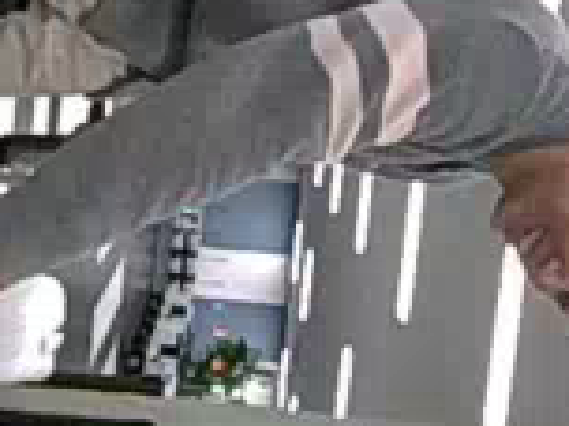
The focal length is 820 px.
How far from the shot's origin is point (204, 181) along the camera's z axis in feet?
2.313

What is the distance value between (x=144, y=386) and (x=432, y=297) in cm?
357.1

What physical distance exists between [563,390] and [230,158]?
3.624 meters

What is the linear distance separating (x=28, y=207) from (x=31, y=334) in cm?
204.3

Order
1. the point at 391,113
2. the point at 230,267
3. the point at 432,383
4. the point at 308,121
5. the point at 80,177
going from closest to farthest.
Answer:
the point at 80,177
the point at 308,121
the point at 391,113
the point at 432,383
the point at 230,267

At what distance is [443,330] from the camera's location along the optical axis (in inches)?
231.66

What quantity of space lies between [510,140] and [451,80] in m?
0.156

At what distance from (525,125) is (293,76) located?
327mm

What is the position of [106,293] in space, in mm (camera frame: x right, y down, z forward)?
(-1687, 747, 7686)

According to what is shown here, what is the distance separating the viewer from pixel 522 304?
451.1cm

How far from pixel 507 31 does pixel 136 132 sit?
41.4cm

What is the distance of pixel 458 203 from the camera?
5796 mm

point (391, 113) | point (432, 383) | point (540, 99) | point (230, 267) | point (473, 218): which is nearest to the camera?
point (391, 113)

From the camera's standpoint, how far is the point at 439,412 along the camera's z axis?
5.891 m

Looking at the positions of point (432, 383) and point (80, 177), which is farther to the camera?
point (432, 383)

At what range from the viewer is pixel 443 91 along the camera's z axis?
32.69 inches

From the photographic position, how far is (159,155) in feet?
2.240

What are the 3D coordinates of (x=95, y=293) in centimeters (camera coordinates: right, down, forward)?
(-165.4, 69.0, 708.5)

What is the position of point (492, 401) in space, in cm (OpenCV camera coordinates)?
(111.9, 101.5, 466.7)

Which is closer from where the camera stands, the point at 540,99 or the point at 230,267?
the point at 540,99

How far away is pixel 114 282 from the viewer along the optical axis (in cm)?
820.0

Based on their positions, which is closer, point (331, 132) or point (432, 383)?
point (331, 132)

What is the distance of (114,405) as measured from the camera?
9.849ft
